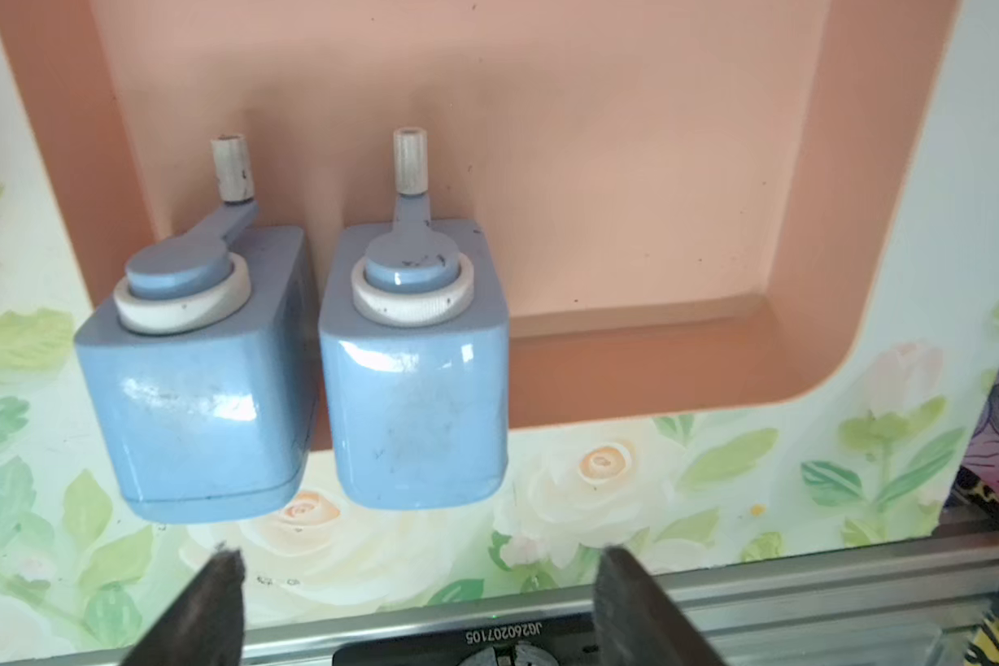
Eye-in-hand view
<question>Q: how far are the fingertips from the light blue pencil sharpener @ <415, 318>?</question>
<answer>6.1 cm</answer>
